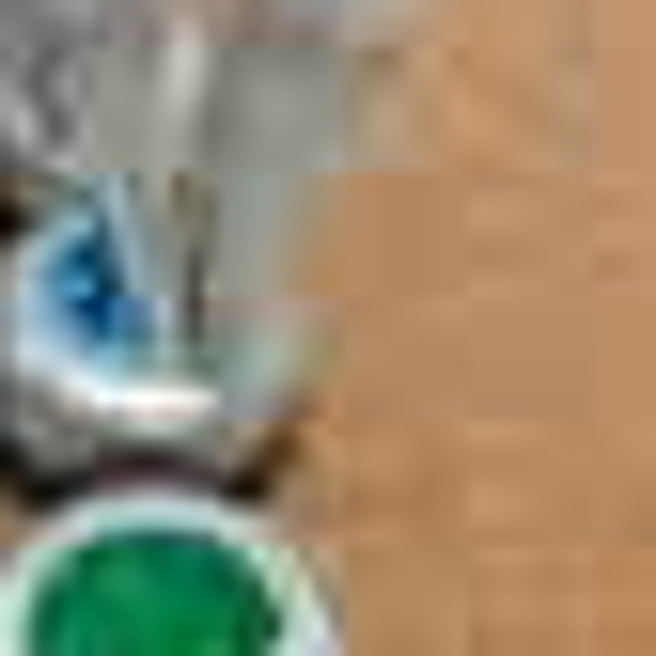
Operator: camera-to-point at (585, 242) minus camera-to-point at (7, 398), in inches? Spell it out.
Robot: Four inches.
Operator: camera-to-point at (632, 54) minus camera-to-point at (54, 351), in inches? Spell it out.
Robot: Seven inches.
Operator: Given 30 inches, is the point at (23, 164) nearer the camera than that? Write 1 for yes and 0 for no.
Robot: 1
